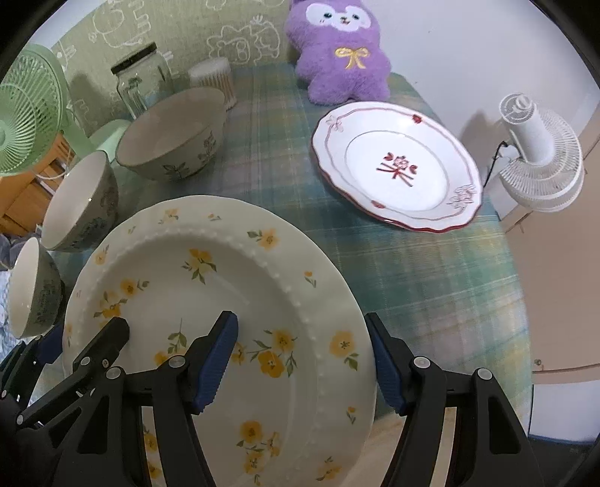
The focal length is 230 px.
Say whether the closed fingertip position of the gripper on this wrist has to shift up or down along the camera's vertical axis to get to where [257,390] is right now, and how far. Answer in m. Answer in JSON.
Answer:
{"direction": "down", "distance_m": 0.033}

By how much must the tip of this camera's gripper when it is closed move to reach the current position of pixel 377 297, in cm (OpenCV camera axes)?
(6.0, -0.5, 4.1)

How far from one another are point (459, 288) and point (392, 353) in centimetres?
13.9

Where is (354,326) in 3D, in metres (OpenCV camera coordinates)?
(0.024, 0.030, 0.094)

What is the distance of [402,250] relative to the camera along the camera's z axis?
0.183 m

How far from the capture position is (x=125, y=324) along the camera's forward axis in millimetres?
115

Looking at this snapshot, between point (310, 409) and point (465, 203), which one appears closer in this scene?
point (310, 409)

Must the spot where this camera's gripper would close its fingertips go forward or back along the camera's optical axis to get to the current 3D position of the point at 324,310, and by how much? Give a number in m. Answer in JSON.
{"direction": "back", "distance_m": 0.032}

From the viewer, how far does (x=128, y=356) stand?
111 mm

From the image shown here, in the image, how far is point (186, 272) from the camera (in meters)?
0.127

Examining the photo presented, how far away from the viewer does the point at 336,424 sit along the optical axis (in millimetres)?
78

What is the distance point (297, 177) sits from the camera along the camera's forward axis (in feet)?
0.707

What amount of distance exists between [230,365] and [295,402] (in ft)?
0.136

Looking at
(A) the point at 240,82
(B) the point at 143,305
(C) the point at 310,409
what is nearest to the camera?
(C) the point at 310,409

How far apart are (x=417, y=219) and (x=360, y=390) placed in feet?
0.435

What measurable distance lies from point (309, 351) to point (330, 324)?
0.014 metres

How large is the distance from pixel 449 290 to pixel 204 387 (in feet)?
0.630

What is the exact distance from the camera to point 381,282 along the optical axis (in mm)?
174

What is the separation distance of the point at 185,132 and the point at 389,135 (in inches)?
9.13

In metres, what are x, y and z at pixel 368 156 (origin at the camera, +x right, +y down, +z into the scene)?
(0.072, -0.104, 0.216)

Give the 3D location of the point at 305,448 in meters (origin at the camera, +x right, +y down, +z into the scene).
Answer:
(0.003, 0.085, 0.076)

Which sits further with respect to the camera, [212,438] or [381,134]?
[381,134]

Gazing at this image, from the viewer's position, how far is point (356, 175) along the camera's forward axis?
0.677 feet

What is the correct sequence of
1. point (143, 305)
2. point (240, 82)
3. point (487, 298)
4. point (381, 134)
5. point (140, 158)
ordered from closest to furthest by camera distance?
point (143, 305), point (487, 298), point (140, 158), point (381, 134), point (240, 82)

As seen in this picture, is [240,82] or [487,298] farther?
[240,82]

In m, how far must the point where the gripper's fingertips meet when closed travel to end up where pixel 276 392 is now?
0.044

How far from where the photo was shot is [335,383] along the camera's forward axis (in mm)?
85
